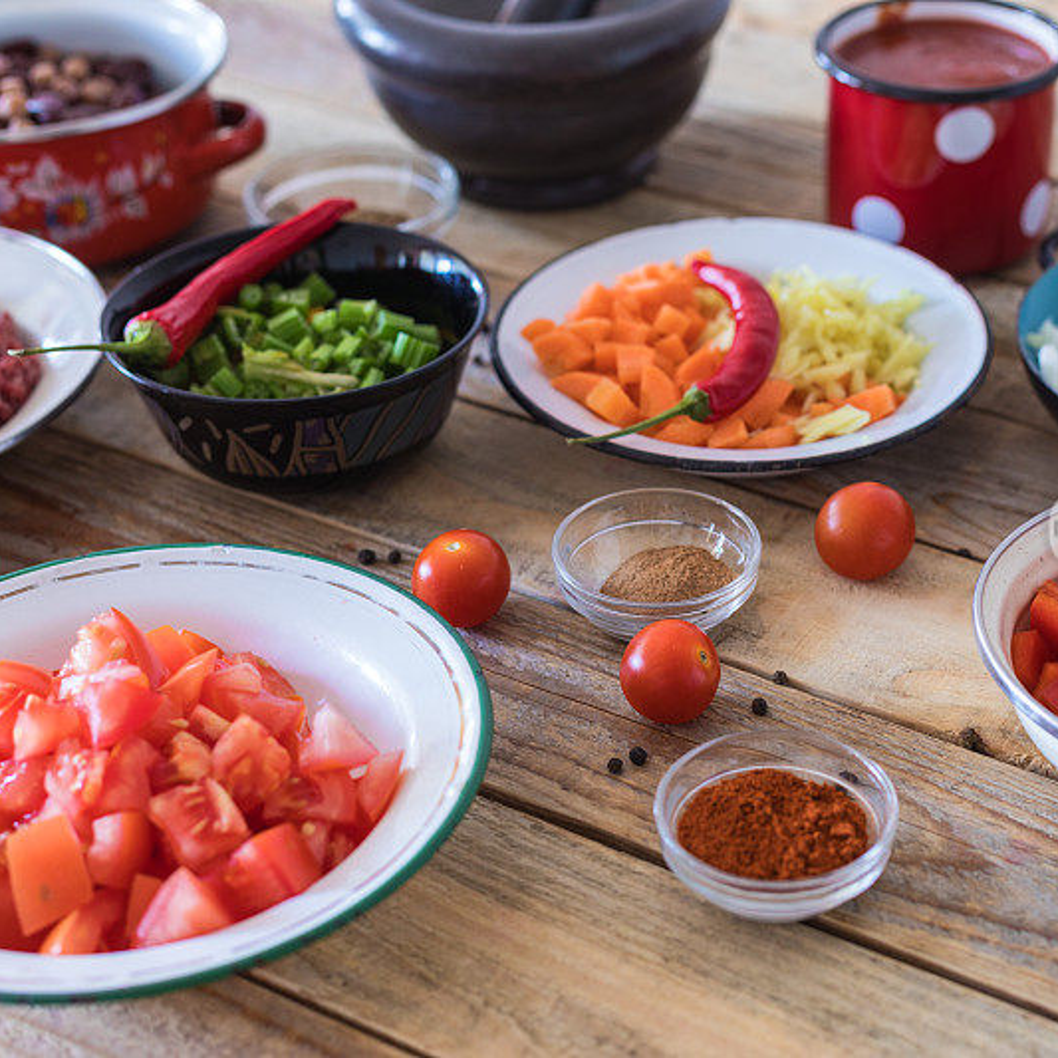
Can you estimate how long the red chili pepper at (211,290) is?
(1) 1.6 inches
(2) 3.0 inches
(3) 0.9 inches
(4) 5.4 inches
(4) 5.4 inches
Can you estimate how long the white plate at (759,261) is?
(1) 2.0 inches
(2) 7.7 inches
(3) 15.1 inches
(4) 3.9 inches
(2) 7.7 inches
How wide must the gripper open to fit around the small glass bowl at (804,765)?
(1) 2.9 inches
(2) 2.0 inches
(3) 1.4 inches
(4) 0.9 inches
(1) 2.9 inches
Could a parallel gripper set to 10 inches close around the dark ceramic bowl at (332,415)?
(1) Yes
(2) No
(1) Yes
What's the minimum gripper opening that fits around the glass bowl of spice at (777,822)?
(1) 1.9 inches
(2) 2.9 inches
(2) 2.9 inches
